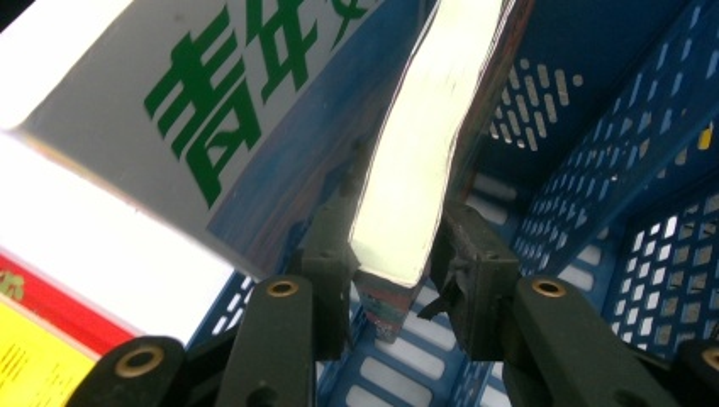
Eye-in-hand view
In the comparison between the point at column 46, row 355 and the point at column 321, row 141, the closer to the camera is the point at column 321, row 141.
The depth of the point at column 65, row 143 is 8.3 cm.
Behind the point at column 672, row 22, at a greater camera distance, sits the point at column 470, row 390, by 6.0 cm.
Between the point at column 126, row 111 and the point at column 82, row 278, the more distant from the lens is the point at column 82, row 278.
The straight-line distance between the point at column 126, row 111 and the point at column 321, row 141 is 11.3 cm.
